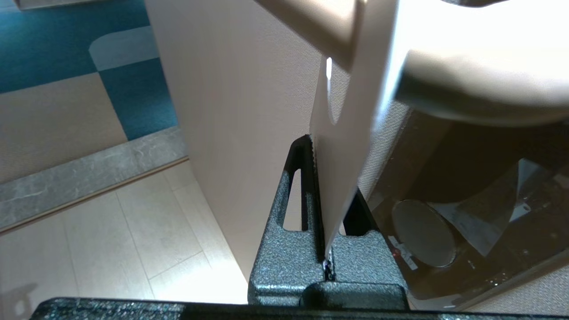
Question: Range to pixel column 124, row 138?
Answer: Around 140.8cm.

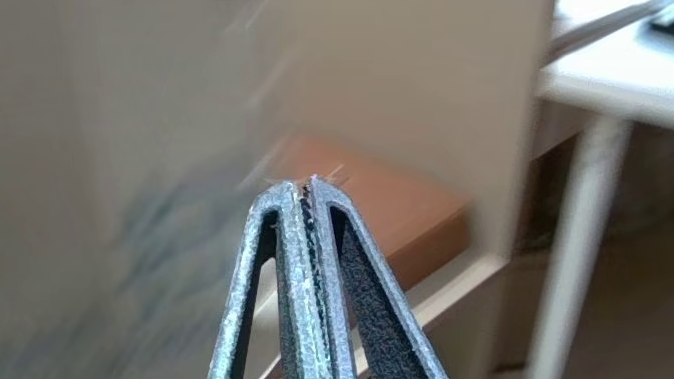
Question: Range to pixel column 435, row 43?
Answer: Around 88.7cm.

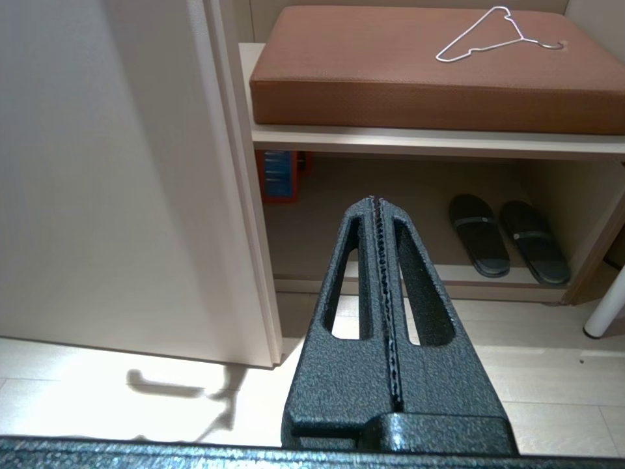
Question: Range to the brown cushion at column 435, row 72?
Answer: Around 73.6cm.

